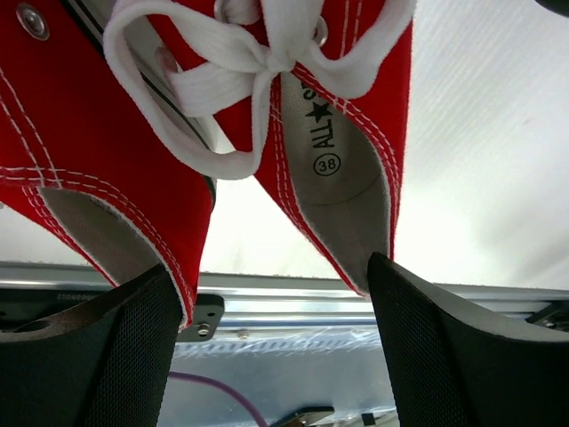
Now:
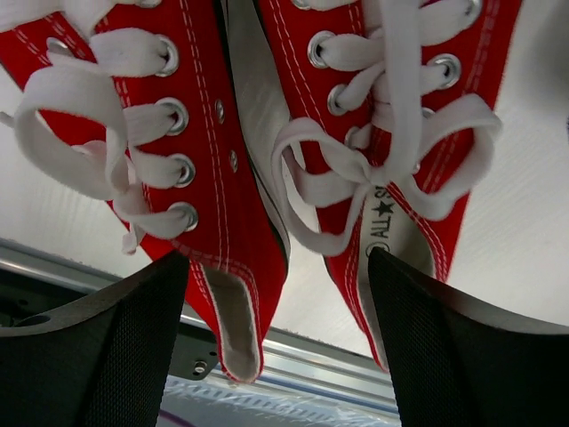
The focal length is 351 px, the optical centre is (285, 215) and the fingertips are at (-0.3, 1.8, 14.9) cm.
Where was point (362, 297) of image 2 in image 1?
[310, 220]
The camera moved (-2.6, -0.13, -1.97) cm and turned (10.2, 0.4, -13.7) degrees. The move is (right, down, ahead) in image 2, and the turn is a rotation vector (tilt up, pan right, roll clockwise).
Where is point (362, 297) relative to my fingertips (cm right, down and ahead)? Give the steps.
In image 1: (310, 220)
Lens distortion: small
Corrected for the turn = (310, 220) rotated by (-10.2, -0.4, 13.7) degrees = (299, 288)
Parallax in x = 299 − 362 = -63 px
Pixels from centre = 299 − 285 = 14 px
Depth = (focal length × move right − pixels from centre × move ahead) / parallax = (351 × (-2.6) − 14 × (-1.97)) / (-63) = (-912.6 − (-27.58)) / (-63) = -885.02 / (-63) = 14.0 cm
Right of the camera = (x − centre x) × depth / focal length = (362 − 285) × 14.0 / 351 = 3.1 cm
Down from the camera = (y − centre y) × depth / focal length = (297 − 215) × 14.0 / 351 = 3.3 cm
Offset = (right, down, depth) − fingertips = (3.1, 3.3, 14.0) − (-0.3, 1.8, 14.9) = (3.4, 1.5, -0.9) cm
Would the fingertips close on that exact spot? maybe
